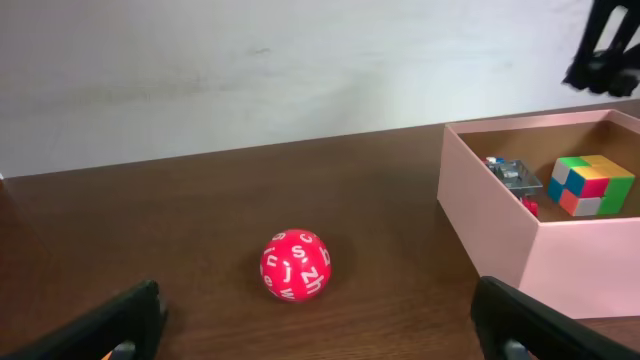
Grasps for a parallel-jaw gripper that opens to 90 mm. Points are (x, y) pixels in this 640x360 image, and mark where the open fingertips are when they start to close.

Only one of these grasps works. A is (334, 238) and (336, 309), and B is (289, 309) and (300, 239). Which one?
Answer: B

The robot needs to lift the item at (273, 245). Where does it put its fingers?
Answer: [[254, 271], [337, 260]]

